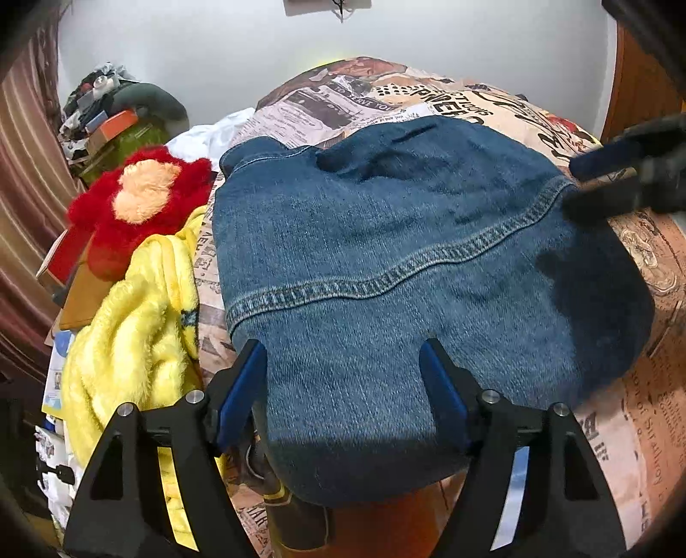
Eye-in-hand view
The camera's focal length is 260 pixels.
Is the shaggy red plush toy near (142, 201) less than 10 cm away from where the picture was taken?
no
Could you estimate how far the spot at pixel (297, 180) is from the camera? (Unit: centimeters) Roughly is fine. Leave out the unit.
18
Straight-line distance, the fluffy yellow fleece blanket near (128, 343) to the shaggy red plush toy near (142, 201)? (Unit: centimeters) Roughly is fine. Leave out the unit.
31
How far back from the lens is the fluffy yellow fleece blanket near (128, 343)? (Unit: centimeters) Roughly is fine. Leave out the unit.
12
Looking at this photo, is the spot at pixel (535, 395) farther from the camera than the blue denim jacket near (386, 274)?
no
Is the spot at pixel (357, 71) further back in the scene than the spot at pixel (418, 452)?
yes
Need depth of the spot at pixel (194, 124) from the camera. (Unit: centimeters) Roughly is fine. Leave out the unit.
120
